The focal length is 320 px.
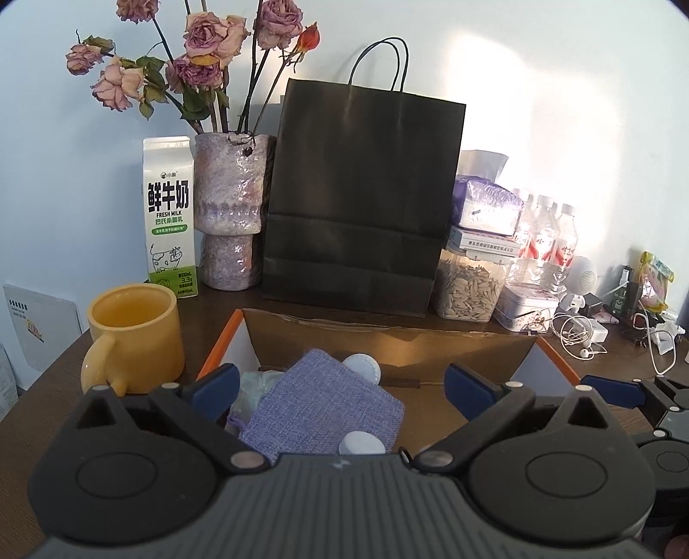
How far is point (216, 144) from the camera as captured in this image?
0.380 m

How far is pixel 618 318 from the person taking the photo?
554 mm

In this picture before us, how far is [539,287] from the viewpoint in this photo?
20.16 inches

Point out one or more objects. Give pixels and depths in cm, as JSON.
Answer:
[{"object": "yellow mug", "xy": [134, 340], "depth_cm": 22.7}, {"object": "milk carton", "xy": [170, 215], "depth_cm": 38.0}, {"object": "black paper bag", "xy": [362, 198], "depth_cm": 42.9}, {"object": "white ribbed lid", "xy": [364, 367], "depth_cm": 29.0}, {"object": "purple cloth pouch", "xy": [323, 409], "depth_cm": 21.3}, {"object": "open cardboard box", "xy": [388, 340], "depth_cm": 30.6}]

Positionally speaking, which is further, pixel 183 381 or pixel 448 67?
pixel 448 67

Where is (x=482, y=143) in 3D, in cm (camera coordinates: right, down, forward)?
(24.5, -25.3, 48.4)

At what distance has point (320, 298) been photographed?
1.558 feet

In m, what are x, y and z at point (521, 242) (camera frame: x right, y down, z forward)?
(0.322, -0.081, 0.512)

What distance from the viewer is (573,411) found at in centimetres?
7.0

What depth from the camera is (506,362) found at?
0.326m

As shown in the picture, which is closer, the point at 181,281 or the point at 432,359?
the point at 432,359

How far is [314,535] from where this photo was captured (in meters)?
0.039

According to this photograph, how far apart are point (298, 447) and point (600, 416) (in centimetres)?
16.0

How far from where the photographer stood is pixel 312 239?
44.9 cm

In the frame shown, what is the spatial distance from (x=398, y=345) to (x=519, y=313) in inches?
10.94

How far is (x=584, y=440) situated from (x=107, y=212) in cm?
75.8

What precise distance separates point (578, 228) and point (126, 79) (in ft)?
2.679

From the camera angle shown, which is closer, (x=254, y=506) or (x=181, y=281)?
(x=254, y=506)
